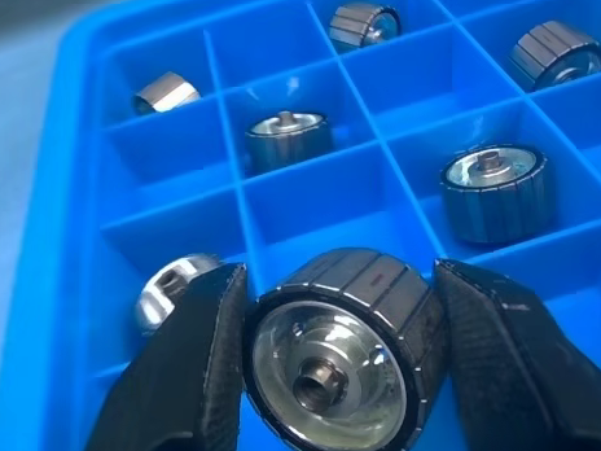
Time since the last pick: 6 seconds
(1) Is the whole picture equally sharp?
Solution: No, the left edge of the picture looks blurrier than the parts near the middle.
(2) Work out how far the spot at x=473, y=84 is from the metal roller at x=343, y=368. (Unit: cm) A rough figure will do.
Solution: approx. 16 cm
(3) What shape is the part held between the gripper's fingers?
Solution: A short cylinder
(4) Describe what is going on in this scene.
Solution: Two dark gripper fingers are holding a round metal part above a blue tray divided into compartments. Several similar metal parts sit in other compartments, while some compartments are empty.
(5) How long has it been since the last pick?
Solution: It has been 6 seconds since the last pick.
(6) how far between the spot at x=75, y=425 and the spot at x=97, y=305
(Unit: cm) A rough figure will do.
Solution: approx. 4 cm
